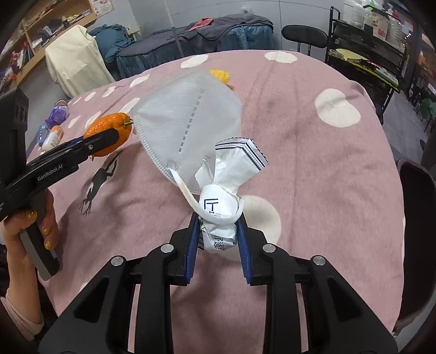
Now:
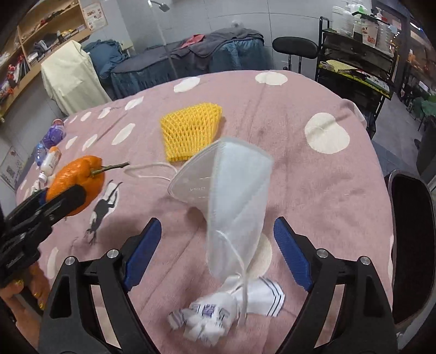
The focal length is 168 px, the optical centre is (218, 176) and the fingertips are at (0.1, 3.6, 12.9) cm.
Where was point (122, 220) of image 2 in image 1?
[119, 189]
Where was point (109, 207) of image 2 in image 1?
[107, 176]
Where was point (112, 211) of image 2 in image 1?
[109, 180]
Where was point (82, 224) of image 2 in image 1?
[78, 195]
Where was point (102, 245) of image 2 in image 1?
[95, 215]
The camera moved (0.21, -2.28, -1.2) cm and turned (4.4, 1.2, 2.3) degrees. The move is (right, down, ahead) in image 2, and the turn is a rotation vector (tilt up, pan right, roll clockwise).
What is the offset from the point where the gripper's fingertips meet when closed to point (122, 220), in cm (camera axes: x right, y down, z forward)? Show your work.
In image 1: (119, 189)
Lens distortion: too large to triangulate
Estimated depth ≈ 17.9 cm
Right of the camera ≈ -12.0 cm
Down from the camera ≈ 5.5 cm
Offset = (right, down, depth) − fingertips = (-12.0, 5.5, 17.9) − (0.1, 3.6, 12.9) = (-12.1, 1.9, 5.0) cm
Between the fingers? no
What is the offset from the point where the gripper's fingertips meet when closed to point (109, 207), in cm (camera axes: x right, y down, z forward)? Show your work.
In image 1: (107, 176)
Lens distortion: too large to triangulate
Estimated depth ≈ 19.2 cm
Right of the camera ≈ -15.0 cm
Down from the camera ≈ 4.2 cm
Offset = (right, down, depth) − fingertips = (-15.0, 4.2, 19.2) − (0.1, 3.6, 12.9) = (-15.1, 0.6, 6.3) cm
Between the fingers? no
